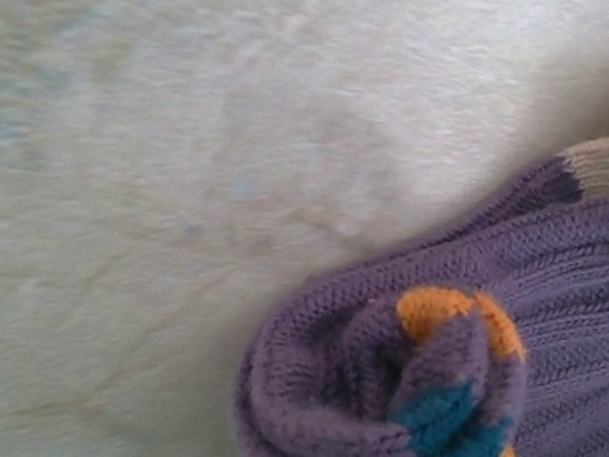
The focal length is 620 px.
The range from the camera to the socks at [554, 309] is 9.8 centimetres.
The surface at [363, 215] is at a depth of 9.0 centimetres.
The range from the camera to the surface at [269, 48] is 7.7 centimetres.
